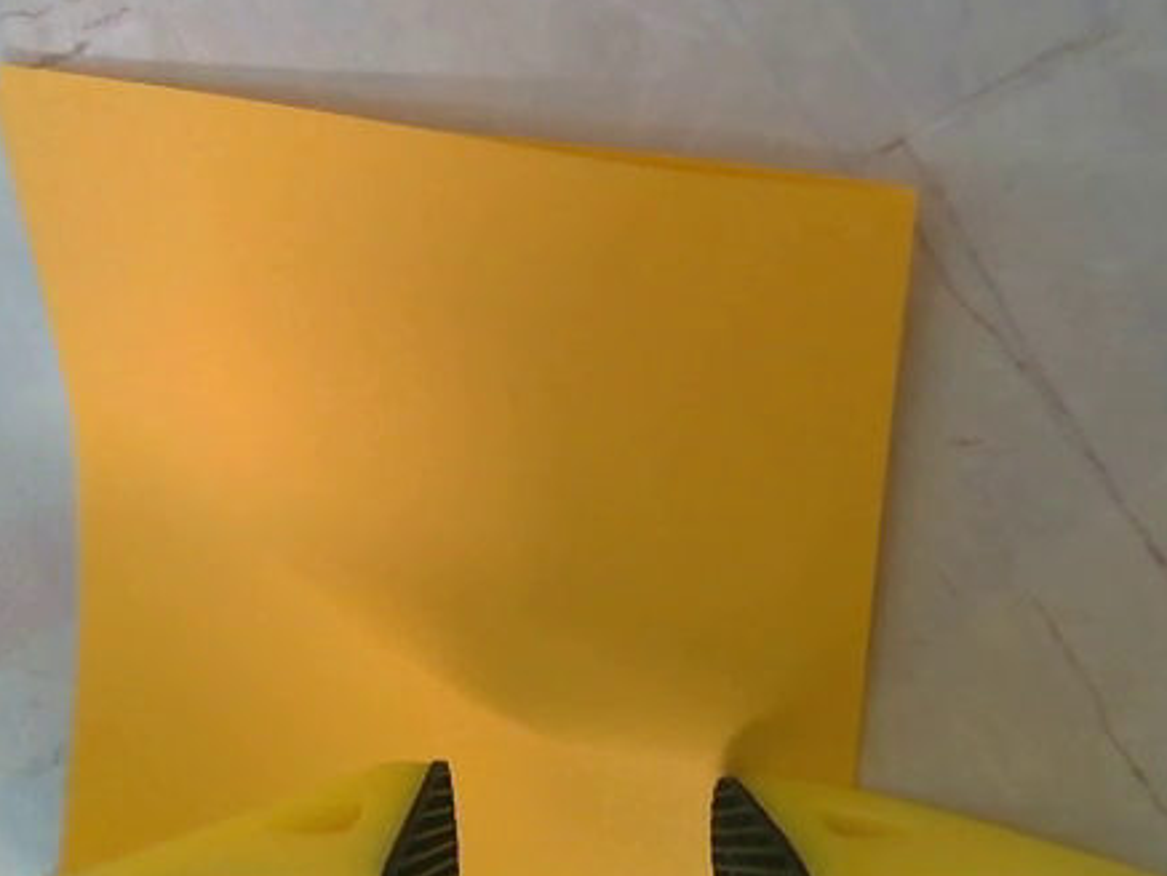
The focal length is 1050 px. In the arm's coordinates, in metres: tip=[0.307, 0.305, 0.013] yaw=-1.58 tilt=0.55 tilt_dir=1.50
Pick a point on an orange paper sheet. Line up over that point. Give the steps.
Orange paper sheet: at (482, 442)
Where the gripper would land: (620, 783)
Error right in the picture ≈ -0.013 m
Error up in the picture ≈ 0.032 m
Picture right, in the arm's axes = (cos(yaw), sin(yaw)) = (cos(-1.58), sin(-1.58)) = (-0.009, -1.000)
Picture up, in the arm's axes = (-sin(yaw), cos(yaw)) = (1.000, -0.009)
Move = error right * picture right + error up * picture up = -0.013 * (-0.009, -1.000) + 0.032 * (1.000, -0.009) = (0.032, 0.013) m
Target = tip + move = (0.307, 0.305) + (0.032, 0.013) = (0.339, 0.318) m
Length of the move = sqrt(0.032^2 + 0.013^2) = 0.035 m
Already lined up (within 0.02 m)? 0.035 >= 0.02, so no
